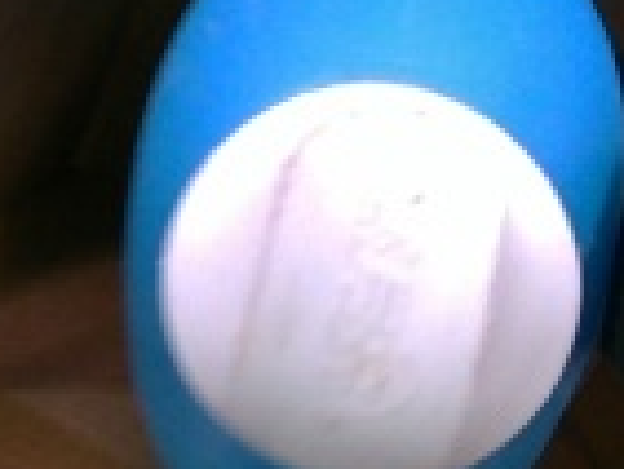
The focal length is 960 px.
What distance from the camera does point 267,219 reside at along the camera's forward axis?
0.093 m

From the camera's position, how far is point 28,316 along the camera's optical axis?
0.168 metres

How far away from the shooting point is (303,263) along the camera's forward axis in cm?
9.8

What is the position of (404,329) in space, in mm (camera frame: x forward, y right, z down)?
(99, 9, 9)

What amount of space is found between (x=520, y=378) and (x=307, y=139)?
0.110ft

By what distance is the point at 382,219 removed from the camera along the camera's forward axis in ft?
0.317

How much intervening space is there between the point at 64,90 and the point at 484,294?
0.144m

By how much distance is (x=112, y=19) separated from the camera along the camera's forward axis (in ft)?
0.763

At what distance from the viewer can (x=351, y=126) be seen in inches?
3.61

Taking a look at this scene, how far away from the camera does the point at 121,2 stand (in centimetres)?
23.6

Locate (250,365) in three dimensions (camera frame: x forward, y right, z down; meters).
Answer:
(0.101, -0.007, 0.014)

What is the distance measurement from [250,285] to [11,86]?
3.57 inches

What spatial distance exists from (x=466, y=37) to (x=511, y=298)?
0.026m

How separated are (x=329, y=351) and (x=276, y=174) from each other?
2.1 cm

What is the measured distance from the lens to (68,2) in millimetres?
183

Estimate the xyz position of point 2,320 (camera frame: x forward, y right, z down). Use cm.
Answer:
(16.2, -5.4, 1.5)

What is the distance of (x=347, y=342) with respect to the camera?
0.100 metres
